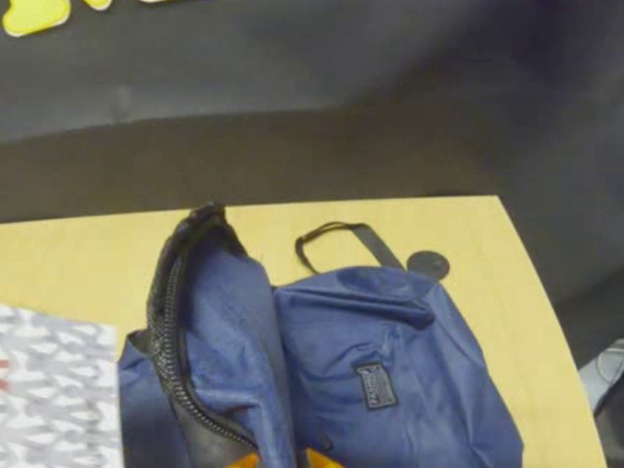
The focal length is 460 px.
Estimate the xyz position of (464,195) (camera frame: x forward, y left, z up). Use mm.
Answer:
(698, -237, 74)

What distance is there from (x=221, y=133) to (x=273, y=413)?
559 mm

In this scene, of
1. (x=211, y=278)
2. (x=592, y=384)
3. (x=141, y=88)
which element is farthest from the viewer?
(x=592, y=384)

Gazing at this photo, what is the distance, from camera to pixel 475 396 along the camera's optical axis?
0.375m

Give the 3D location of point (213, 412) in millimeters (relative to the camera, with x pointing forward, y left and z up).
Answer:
(131, 30, -62)

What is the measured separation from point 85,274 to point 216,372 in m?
0.585

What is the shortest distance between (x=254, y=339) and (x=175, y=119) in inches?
21.43

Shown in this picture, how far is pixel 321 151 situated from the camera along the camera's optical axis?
65.0cm

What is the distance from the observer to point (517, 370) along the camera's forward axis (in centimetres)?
45.1

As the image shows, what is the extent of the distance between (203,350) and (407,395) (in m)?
0.300

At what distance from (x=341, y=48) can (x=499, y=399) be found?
0.480 m

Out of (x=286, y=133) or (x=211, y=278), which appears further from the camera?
(x=286, y=133)

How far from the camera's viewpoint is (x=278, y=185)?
2.283 ft

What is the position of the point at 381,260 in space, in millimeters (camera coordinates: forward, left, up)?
(605, -91, -36)

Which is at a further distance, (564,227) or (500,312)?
(564,227)

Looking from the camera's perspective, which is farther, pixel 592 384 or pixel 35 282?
pixel 592 384

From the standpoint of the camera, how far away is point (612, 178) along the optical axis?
2.014 feet

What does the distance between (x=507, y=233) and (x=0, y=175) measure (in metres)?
0.854

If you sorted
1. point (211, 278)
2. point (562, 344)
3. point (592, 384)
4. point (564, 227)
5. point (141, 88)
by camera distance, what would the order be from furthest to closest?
point (592, 384), point (564, 227), point (141, 88), point (562, 344), point (211, 278)

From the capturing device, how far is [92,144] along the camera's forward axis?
0.645 metres

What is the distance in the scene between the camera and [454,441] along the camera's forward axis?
0.347 m

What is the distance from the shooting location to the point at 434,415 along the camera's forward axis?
372mm

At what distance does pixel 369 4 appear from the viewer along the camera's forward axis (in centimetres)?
49.8
